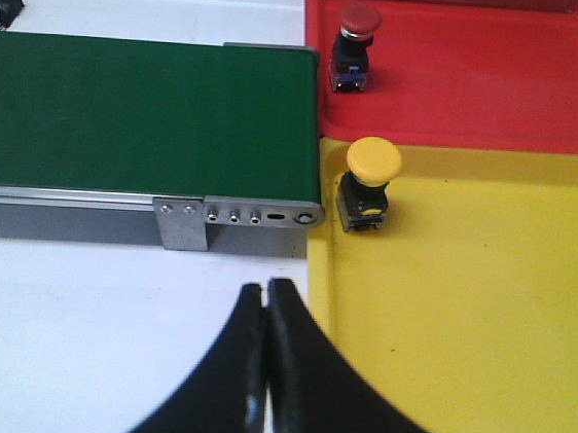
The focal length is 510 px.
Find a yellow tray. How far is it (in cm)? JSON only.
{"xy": [460, 307], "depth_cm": 36.2}
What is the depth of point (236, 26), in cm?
53.9
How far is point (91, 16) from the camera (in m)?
0.54
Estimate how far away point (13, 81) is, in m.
0.38
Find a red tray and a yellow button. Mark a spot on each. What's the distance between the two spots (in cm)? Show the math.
Red tray: at (483, 56), depth: about 52.1 cm
Yellow button: at (373, 157), depth: about 34.4 cm
Gap across the image: about 18.7 cm
Depth gap = 52.1 - 34.4 = 17.7 cm
Distance = sqrt(gap across the image^2 + depth gap^2) = sqrt(18.7^2 + 17.7^2) = 25.7 cm
